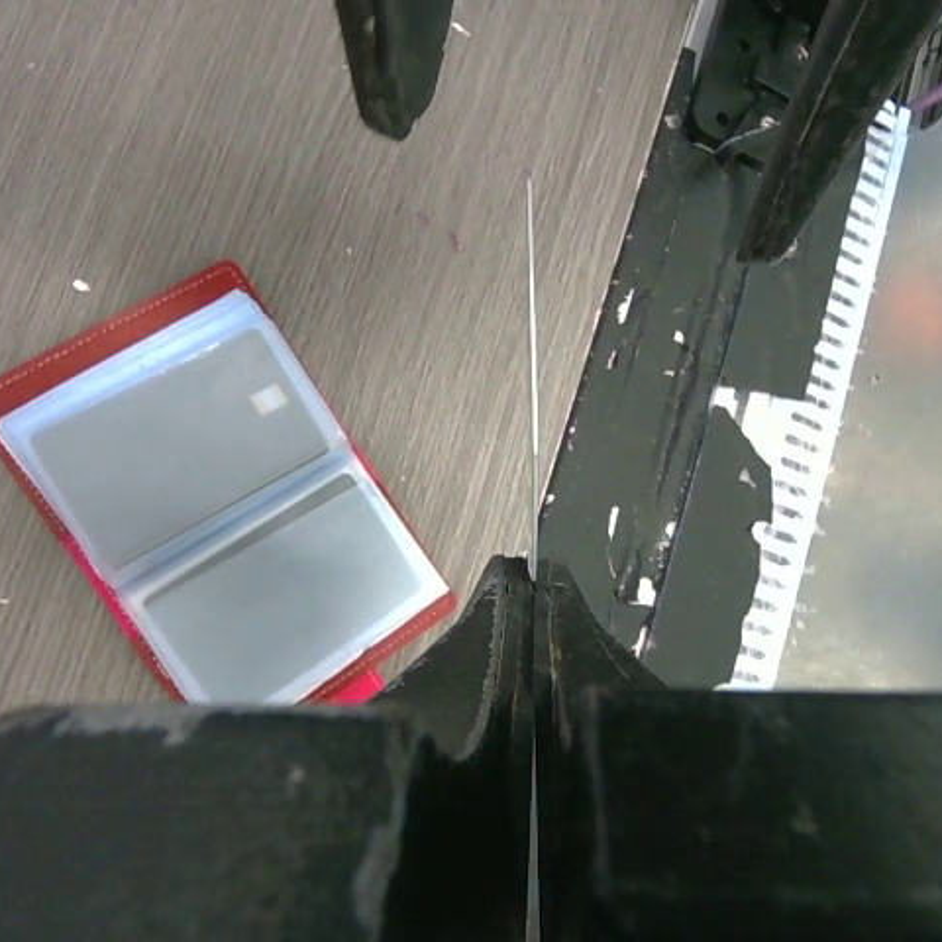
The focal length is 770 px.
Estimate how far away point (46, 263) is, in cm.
27.2
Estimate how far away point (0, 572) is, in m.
0.262
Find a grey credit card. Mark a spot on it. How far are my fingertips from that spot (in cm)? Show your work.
Where the fingertips would meet: pixel (530, 569), depth: about 14.9 cm
Grey credit card: pixel (142, 466), depth: about 26.9 cm
Forward = object depth - fingertip depth = 26.9 - 14.9 = 12.0 cm
Right of the fingertips: about -13.9 cm
Down from the fingertips: about -2.1 cm
Straight-line distance = sqrt(forward^2 + right^2 + down^2) = sqrt(12.0^2 + (-13.9)^2 + (-2.1)^2) = 18.5 cm
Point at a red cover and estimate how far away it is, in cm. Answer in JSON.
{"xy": [59, 364], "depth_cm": 26.7}
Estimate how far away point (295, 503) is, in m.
0.285
